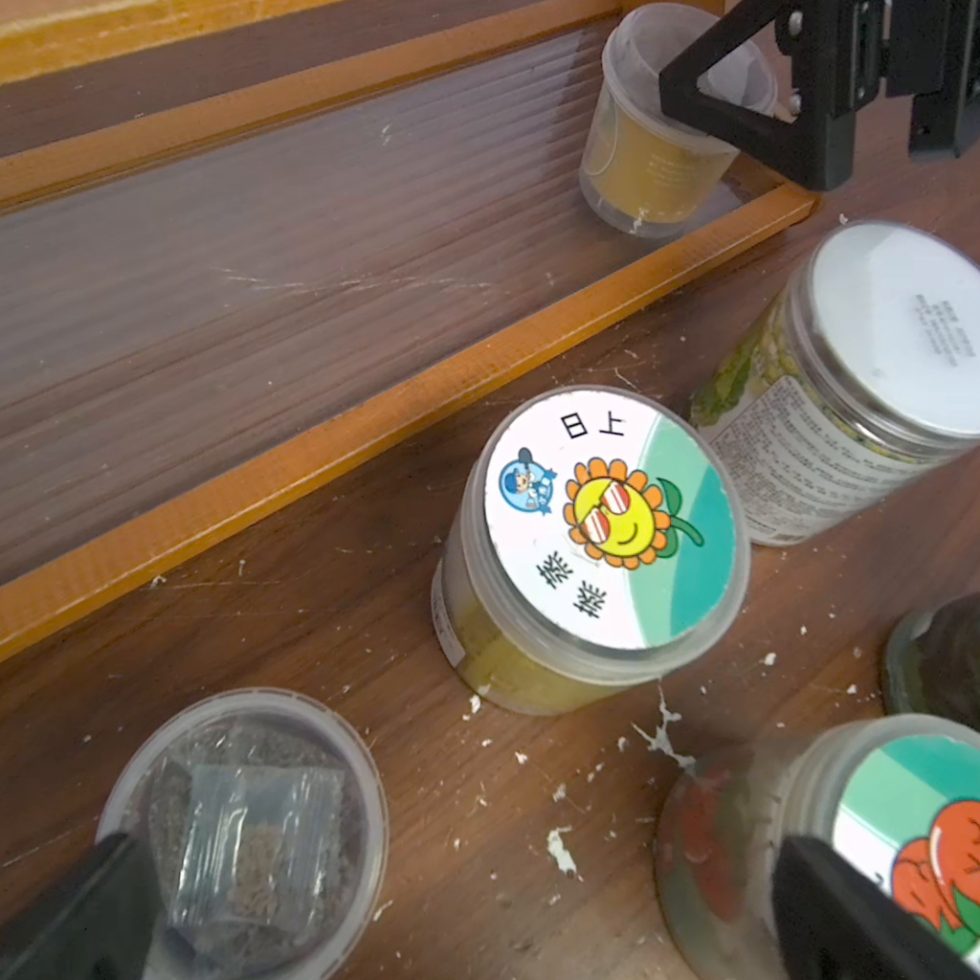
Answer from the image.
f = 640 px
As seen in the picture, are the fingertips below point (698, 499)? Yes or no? Yes.
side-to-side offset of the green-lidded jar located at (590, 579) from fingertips Approximately 3.7 centimeters to the right.
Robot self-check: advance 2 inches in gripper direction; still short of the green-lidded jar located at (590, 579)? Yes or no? Yes.
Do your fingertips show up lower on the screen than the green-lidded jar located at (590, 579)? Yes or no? Yes.
